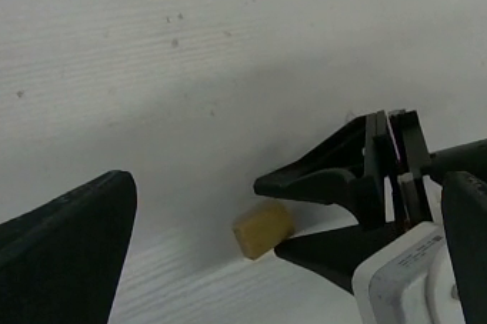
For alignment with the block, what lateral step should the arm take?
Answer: Left: 0.8 in.
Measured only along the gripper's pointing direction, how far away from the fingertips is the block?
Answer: Approx. 3.0 in.
